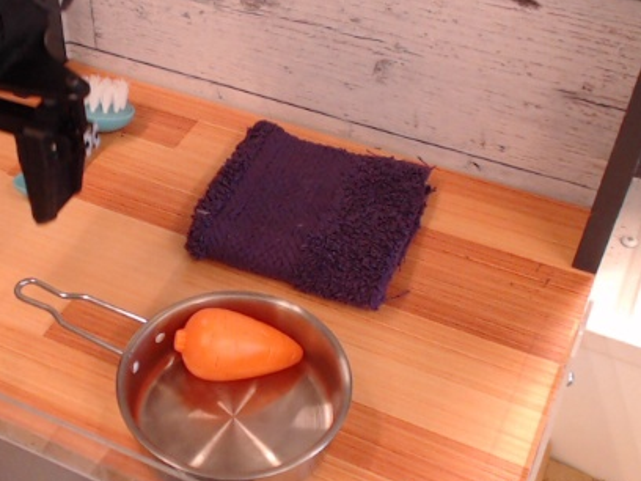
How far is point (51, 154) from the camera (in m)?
0.372
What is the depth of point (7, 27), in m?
0.368
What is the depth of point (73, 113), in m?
0.367
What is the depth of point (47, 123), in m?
0.368
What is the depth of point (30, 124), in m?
0.369
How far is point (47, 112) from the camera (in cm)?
36.8
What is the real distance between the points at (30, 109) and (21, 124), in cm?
0.8
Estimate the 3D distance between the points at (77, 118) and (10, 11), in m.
0.048
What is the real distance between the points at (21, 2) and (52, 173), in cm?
6.7
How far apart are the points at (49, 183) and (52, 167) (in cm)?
0.8
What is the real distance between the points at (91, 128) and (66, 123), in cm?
1.0
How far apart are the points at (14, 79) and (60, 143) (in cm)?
3.0
